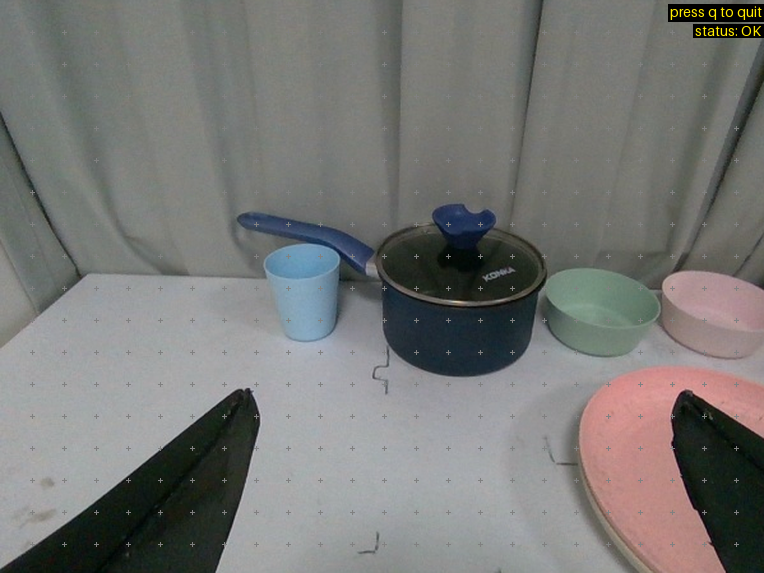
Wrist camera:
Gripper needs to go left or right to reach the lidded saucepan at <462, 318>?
Right.
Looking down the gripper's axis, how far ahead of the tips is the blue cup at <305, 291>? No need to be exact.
About 14 inches.
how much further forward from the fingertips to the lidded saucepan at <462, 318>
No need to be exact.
About 12 inches.
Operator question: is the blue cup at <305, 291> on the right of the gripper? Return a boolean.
False
